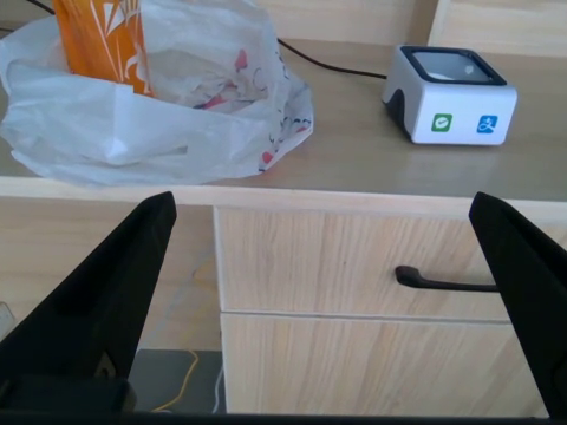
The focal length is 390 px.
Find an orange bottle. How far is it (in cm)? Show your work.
Location: (97, 36)
Edges: (66, 54), (143, 42)
Apparent size = √((143 - 66)² + (54 - 42)²) = 78 px
Physical size ≈ 5.7 cm
Depth = focal length · physical size / apparent size = 390 · 5.7 / 78 = 28.5 cm
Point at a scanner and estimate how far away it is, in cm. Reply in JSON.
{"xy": [451, 95], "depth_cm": 34.6}
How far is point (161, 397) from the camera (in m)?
1.10
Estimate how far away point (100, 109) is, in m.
0.23
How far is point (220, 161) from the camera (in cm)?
25.8
